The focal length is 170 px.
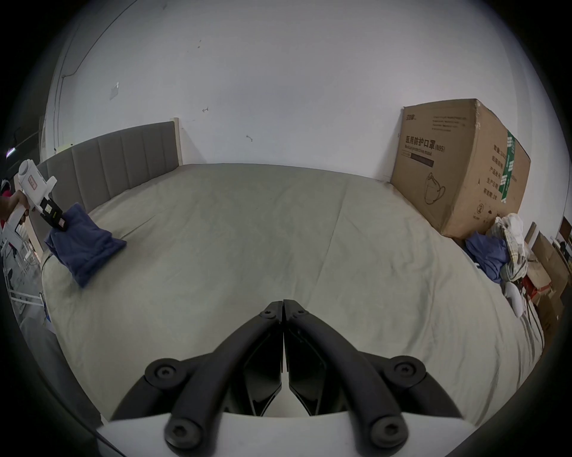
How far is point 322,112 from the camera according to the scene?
0.814 m

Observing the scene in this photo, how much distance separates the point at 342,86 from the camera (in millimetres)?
700

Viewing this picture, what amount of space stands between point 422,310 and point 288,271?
0.832 feet

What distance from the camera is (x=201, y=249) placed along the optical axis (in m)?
0.317

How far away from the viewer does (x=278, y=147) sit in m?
0.970

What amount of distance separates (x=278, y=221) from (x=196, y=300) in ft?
0.878

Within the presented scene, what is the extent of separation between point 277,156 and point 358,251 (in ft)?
2.812

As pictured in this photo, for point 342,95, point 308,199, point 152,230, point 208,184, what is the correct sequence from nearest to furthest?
point 152,230 < point 308,199 < point 208,184 < point 342,95

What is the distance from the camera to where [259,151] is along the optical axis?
100.4cm

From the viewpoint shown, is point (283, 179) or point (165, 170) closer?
point (283, 179)

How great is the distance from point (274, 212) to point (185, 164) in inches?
43.48

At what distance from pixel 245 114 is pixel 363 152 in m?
0.764

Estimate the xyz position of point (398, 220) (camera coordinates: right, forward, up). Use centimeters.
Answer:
(36.6, 47.5, 2.8)

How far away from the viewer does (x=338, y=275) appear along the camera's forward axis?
11.11 inches

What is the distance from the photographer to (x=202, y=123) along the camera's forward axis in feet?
3.078

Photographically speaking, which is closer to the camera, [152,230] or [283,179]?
[152,230]

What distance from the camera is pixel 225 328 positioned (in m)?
0.191

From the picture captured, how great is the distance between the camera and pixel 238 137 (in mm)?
969

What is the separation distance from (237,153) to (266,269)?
97.9cm

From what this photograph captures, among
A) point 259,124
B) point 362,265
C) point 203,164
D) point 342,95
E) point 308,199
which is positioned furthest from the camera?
point 203,164

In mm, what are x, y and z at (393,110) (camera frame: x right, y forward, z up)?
(634, 705, 699)

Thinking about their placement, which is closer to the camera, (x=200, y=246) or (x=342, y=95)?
(x=200, y=246)

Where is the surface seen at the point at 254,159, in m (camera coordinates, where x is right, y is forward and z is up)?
(-0.208, 1.035, 0.454)
